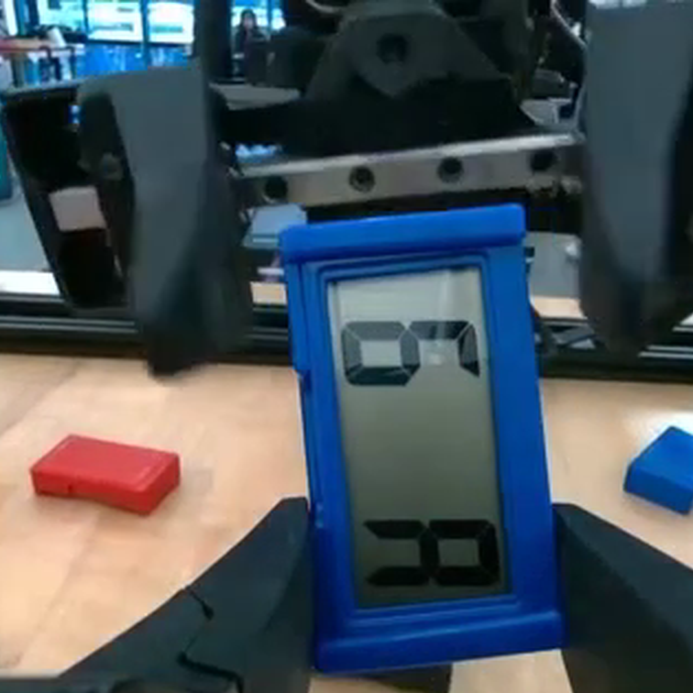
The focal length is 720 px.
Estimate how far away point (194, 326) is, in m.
0.109
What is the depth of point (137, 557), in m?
0.306
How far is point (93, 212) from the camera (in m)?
0.174
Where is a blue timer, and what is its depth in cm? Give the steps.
Location: (405, 284)
Edges: (399, 217), (440, 662)
Span in the image = √((440 − 399)² + (662 − 217)²) = 447 px
Actual span ≈ 5.9 cm
Distance from the camera = focal length × actual span ÷ span in the image = 720 × 5.9 ÷ 447 = 9.5 cm
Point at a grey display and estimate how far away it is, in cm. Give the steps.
Location: (410, 339)
Edges: (403, 275), (433, 599)
Span in the image = √((433 − 403)² + (599 − 275)²) = 325 px
Actual span ≈ 4.4 cm
Distance from the camera = focal length × actual span ÷ span in the image = 720 × 4.4 ÷ 325 = 9.7 cm
